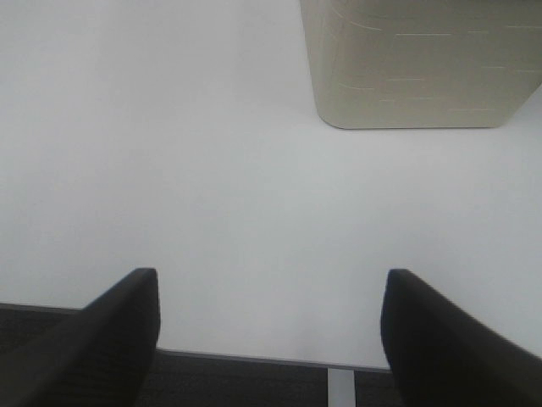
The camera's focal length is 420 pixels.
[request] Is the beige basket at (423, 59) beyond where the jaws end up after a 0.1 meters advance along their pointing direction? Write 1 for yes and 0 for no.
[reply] 1
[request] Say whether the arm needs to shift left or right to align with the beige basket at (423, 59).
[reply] right
